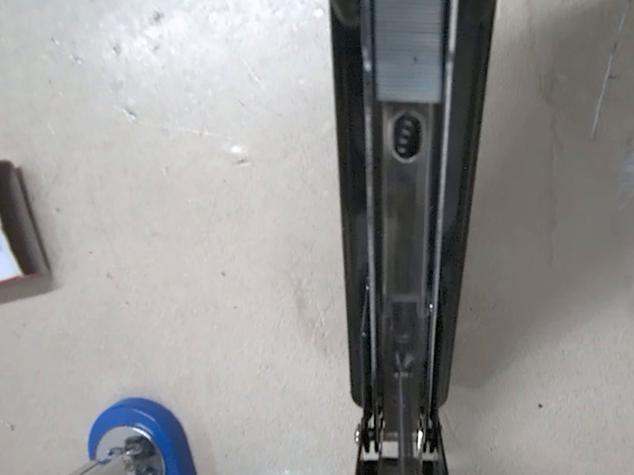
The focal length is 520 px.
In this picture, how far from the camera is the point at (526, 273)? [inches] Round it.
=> About 6 inches
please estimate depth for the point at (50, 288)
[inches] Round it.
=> About 9 inches
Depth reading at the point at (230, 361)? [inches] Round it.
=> About 8 inches
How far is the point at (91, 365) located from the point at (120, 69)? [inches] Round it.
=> About 4 inches
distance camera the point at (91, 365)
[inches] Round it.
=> About 9 inches
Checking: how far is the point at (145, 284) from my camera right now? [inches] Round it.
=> About 8 inches
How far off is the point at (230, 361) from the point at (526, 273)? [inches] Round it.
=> About 4 inches
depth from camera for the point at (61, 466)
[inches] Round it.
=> About 9 inches
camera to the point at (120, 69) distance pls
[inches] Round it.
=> About 8 inches
